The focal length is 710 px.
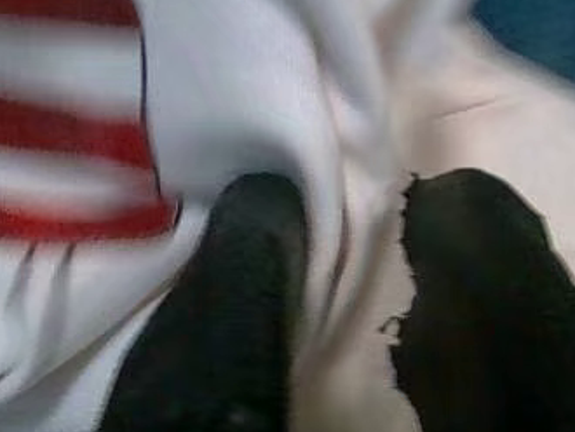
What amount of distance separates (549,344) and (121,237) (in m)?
0.066

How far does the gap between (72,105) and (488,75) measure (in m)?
0.146

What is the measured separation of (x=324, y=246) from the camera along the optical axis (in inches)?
3.52

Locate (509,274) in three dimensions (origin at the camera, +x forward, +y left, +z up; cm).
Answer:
(7.4, -2.3, -0.6)

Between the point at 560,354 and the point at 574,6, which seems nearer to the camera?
the point at 560,354

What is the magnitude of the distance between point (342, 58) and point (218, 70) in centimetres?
1.7

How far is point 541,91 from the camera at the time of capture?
0.213 meters

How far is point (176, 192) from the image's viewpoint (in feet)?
0.355

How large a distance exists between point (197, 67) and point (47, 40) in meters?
0.025

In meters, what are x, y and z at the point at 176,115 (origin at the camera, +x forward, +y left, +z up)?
(0.102, 0.016, 0.015)

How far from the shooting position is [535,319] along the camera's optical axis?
2.71 inches

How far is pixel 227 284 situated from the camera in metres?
0.071

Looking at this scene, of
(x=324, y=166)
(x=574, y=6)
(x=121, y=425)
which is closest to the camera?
(x=121, y=425)

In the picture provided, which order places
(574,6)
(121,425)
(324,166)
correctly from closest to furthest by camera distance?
(121,425)
(324,166)
(574,6)

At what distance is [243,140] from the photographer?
0.311 ft

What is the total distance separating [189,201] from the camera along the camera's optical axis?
0.353 ft

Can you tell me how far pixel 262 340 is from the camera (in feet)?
0.217

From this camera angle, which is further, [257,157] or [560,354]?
[257,157]

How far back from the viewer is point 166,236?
10.8 cm

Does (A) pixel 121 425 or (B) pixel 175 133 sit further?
(B) pixel 175 133

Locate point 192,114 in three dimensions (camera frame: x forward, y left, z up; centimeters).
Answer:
(10.0, 1.4, 1.5)

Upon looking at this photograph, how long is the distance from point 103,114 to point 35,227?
0.021 m
